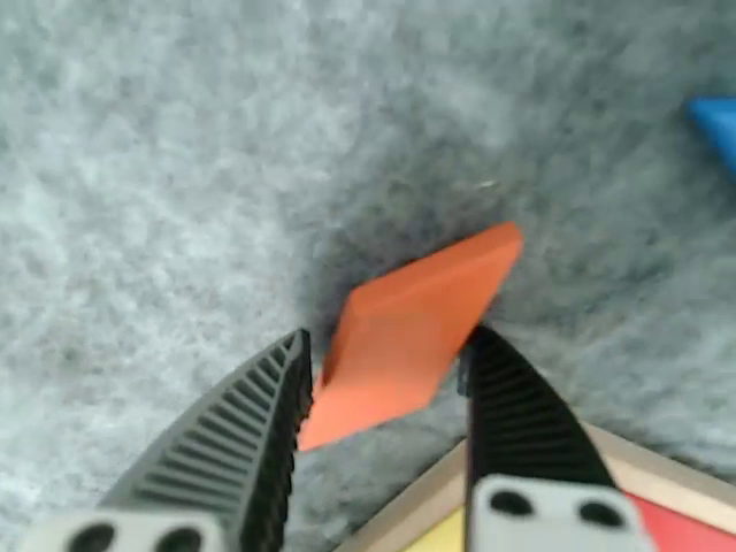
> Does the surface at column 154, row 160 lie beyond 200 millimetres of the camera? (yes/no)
No.
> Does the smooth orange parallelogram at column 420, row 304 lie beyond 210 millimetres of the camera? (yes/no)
No.
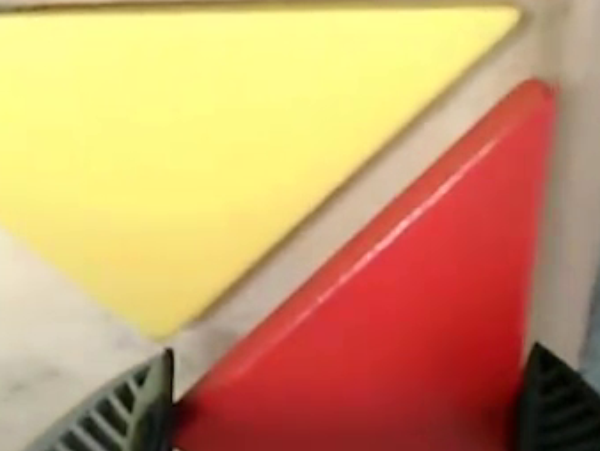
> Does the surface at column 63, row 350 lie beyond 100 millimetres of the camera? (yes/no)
Yes.
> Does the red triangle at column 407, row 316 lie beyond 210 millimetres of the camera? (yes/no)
No.
